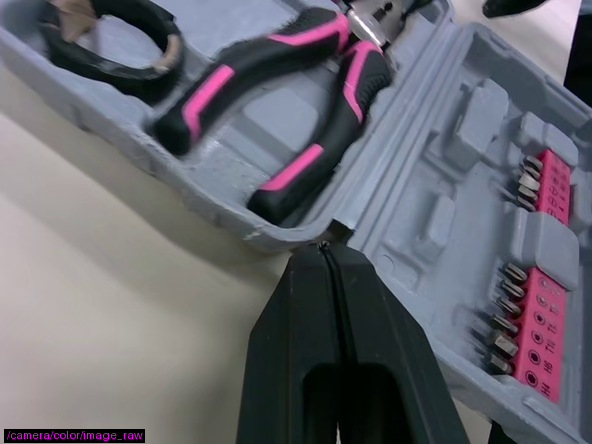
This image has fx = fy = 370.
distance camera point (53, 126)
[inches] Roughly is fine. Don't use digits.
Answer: Four inches
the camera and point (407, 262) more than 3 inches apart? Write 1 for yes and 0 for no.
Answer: 1
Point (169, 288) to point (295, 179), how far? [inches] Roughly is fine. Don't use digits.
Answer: Two inches
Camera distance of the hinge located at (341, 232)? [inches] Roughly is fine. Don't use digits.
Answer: Four inches
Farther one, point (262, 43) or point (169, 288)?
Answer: Point (262, 43)
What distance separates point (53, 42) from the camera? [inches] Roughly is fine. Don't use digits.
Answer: Four inches
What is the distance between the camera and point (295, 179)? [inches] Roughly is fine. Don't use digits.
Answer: Four inches
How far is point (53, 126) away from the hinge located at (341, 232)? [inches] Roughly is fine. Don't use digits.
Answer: Four inches
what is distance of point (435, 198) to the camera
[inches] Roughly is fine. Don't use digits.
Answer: Five inches
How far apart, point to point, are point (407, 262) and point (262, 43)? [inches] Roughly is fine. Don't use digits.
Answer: Four inches
